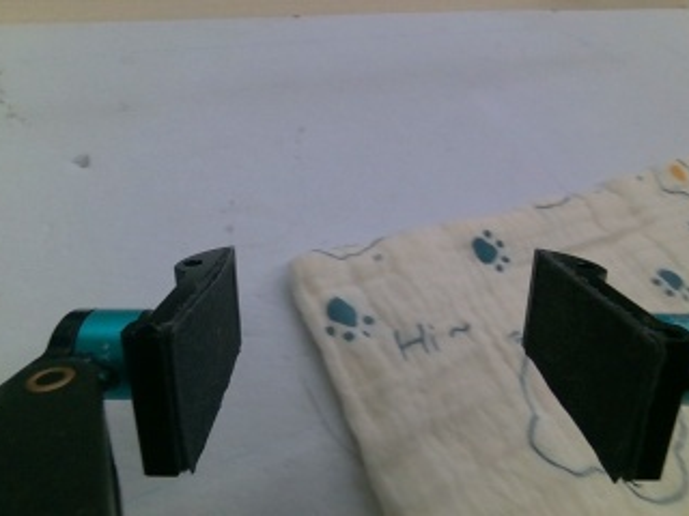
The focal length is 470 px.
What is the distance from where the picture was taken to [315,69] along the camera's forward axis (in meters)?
0.228

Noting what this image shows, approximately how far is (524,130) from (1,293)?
0.226 meters

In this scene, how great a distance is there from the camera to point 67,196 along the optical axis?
15.3 cm

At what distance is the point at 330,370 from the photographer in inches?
5.37

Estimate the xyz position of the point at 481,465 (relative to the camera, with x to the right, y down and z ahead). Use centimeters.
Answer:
(3.8, 5.7, 12.9)

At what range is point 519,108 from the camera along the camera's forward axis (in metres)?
0.245

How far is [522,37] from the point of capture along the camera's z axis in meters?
0.298

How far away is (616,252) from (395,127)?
108 millimetres

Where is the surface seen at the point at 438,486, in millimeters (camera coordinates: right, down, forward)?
(25, 60, 123)

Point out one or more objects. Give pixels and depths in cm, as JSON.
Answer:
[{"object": "cloth", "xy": [485, 355], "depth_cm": 15.0}]

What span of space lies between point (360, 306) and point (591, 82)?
0.742 feet

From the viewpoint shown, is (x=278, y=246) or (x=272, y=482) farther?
(x=278, y=246)

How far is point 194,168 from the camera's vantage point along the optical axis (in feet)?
0.566

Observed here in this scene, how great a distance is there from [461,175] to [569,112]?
0.320ft

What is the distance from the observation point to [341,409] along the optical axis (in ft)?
0.427

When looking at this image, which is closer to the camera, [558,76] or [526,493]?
[526,493]

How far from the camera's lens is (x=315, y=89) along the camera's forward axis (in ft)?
0.716

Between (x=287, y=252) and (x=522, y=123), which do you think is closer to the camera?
(x=287, y=252)
